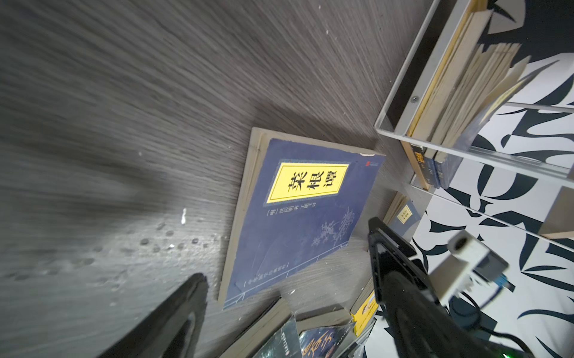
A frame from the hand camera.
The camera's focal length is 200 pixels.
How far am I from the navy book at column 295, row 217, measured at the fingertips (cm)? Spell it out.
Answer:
Eight centimetres.
